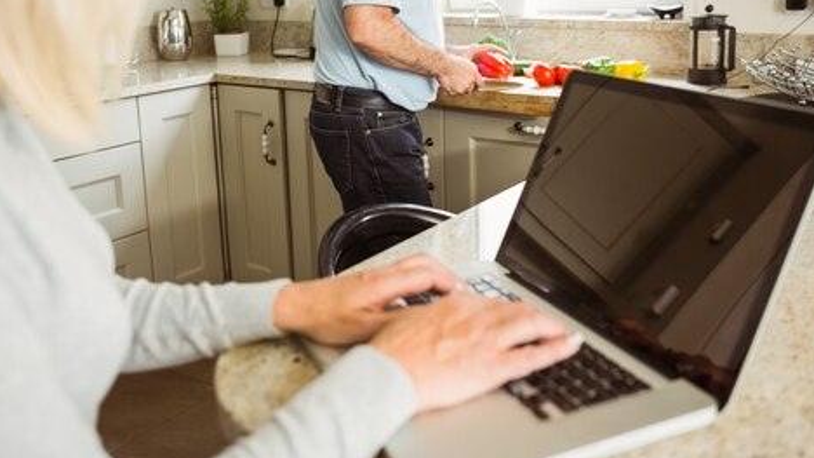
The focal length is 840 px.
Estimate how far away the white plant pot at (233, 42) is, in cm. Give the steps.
Edges: (213, 44), (249, 44)
Real size ≈ 14.3 cm
Apparent size = 249 − 213 = 36 px
Depth = focal length × real size ÷ apparent size = 840 × 14.3 ÷ 36 = 333.7 cm
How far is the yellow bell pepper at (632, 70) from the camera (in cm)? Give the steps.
Edges: (613, 67), (647, 71)
Real size ≈ 9.3 cm
Apparent size = √((647 − 613)² + (71 − 67)²) = 34 px
Depth = focal length × real size ÷ apparent size = 840 × 9.3 ÷ 34 = 229.8 cm
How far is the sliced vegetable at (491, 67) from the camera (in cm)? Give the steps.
Edges: (475, 65), (513, 65)
Real size ≈ 10.8 cm
Apparent size = 513 − 475 = 38 px
Depth = focal length × real size ÷ apparent size = 840 × 10.8 ÷ 38 = 238.7 cm
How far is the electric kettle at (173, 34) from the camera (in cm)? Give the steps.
Edges: (173, 7), (173, 61)
Real size ≈ 21.3 cm
Apparent size = 61 − 7 = 54 px
Depth = focal length × real size ÷ apparent size = 840 × 21.3 ÷ 54 = 331.3 cm
